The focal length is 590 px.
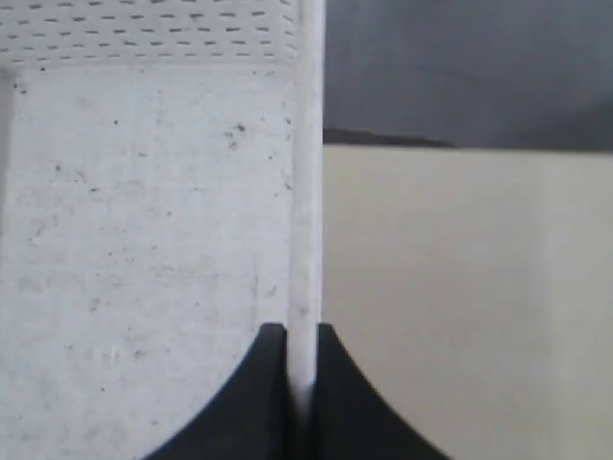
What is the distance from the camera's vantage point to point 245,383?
0.302ft

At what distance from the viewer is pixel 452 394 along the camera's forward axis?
0.298 meters

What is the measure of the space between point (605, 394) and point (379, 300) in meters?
0.115

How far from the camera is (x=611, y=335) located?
0.304 metres

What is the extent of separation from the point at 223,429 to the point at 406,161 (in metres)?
0.295

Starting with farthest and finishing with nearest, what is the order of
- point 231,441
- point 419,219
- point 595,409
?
point 419,219, point 595,409, point 231,441

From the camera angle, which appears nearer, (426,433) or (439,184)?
(426,433)

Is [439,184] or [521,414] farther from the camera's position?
[439,184]

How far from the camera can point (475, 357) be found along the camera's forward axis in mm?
305

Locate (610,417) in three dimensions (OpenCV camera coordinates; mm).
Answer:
(143, 88, 288)

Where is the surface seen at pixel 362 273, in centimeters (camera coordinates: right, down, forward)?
(3.1, 2.5, 33.0)

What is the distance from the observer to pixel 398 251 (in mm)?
333

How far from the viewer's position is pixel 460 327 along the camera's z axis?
31.2cm

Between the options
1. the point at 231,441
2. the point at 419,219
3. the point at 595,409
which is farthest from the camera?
the point at 419,219

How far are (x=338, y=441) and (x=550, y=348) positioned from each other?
259mm

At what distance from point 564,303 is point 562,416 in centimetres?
5.7

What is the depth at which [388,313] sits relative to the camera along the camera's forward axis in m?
0.319

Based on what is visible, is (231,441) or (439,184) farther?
(439,184)

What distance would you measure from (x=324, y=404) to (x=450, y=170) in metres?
0.284

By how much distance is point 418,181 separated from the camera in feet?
1.148

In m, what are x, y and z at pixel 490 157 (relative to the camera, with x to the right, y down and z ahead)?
(0.109, -0.043, 0.352)

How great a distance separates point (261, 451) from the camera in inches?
2.86

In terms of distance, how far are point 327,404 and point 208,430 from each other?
0.018 m
